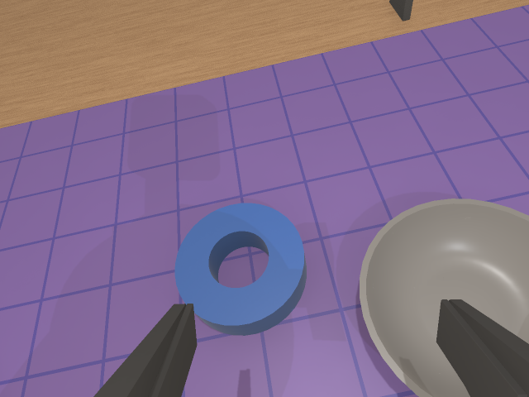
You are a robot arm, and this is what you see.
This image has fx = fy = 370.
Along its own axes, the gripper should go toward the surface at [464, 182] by 101 mm to the right and 8 mm up.
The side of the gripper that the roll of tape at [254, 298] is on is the left.
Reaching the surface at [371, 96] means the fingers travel 60 mm to the right, 57 mm up and 194 mm forward.
